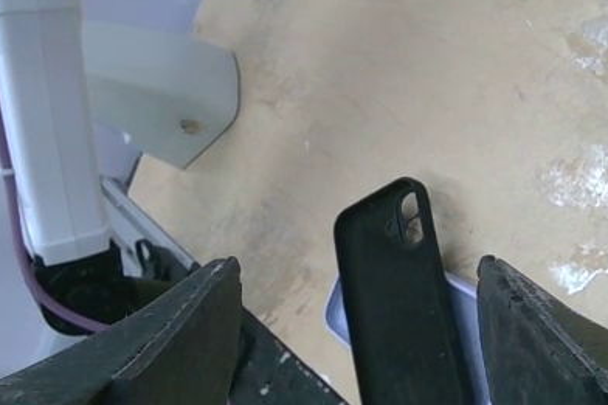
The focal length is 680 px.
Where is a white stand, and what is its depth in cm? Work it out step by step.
Position in the image: (162, 76)
Edges: (146, 153), (166, 35)
Apparent span = √((166 - 146)² + (153 - 35)²) = 120 px
Actual span ≈ 11.3 cm
Distance = focal length × actual span / apparent span = 680 × 11.3 / 120 = 64.0 cm
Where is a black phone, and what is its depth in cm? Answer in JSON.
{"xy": [413, 379], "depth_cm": 39.2}
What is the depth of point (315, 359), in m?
0.477
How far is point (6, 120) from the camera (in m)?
0.416
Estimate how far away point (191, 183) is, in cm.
66.6
